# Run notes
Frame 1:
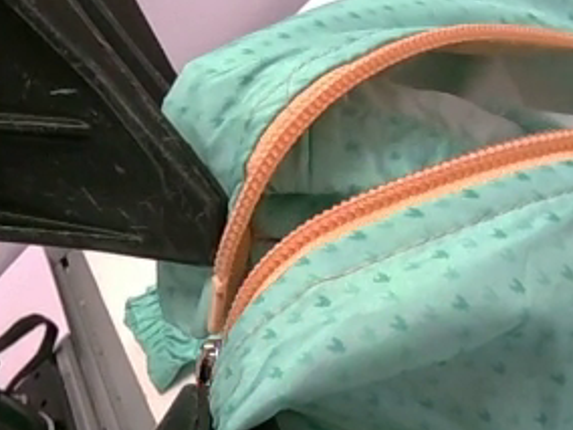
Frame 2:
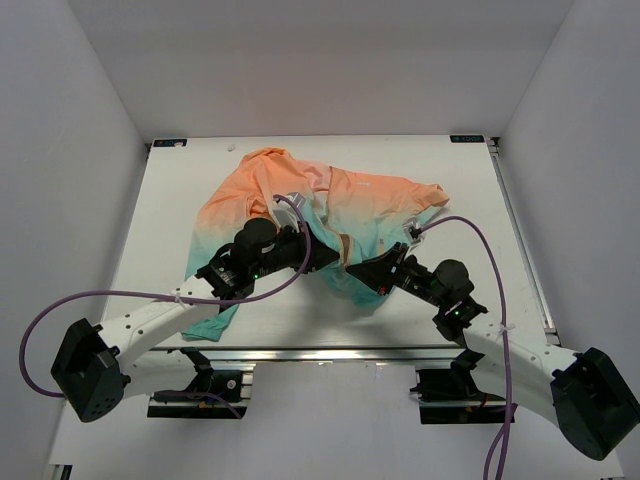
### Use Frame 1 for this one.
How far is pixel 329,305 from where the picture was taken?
5.1 inches

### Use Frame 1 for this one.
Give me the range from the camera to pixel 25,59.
6.6 inches

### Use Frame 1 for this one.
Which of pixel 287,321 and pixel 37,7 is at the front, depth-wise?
pixel 287,321

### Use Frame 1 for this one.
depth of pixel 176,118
6.3 inches

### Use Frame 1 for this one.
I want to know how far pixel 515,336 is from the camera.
5.9 inches

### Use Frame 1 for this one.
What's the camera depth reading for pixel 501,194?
6.2 inches

